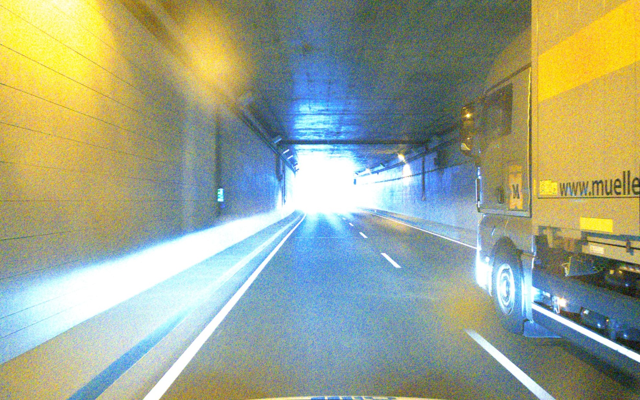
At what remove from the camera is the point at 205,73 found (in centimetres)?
1148

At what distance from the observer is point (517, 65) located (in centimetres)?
637

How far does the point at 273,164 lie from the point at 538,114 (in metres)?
24.0

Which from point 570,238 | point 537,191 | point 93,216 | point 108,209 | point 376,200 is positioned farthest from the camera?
point 376,200

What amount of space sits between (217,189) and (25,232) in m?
8.86

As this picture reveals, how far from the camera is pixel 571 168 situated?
4.80 m

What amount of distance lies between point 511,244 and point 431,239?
43.1ft

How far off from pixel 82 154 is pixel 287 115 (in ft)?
52.0

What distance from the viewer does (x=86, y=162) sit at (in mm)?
5878

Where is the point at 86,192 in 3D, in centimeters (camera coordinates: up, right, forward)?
(5, -261, 588)

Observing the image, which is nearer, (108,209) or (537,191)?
(537,191)

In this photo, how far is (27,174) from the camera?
4684mm

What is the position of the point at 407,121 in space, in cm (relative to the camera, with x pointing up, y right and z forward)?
(312, 359, 2335)

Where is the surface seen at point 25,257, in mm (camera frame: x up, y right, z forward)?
(-501, -2593, 4654)

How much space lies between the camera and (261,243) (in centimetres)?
1663

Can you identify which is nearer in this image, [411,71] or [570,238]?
[570,238]

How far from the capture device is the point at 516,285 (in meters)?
6.32

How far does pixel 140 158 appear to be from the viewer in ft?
25.1

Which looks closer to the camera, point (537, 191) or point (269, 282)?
point (537, 191)

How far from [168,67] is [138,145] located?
2.16 meters

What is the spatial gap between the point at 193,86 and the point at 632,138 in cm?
884

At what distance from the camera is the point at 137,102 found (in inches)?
299

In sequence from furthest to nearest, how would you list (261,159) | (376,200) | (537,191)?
(376,200) → (261,159) → (537,191)
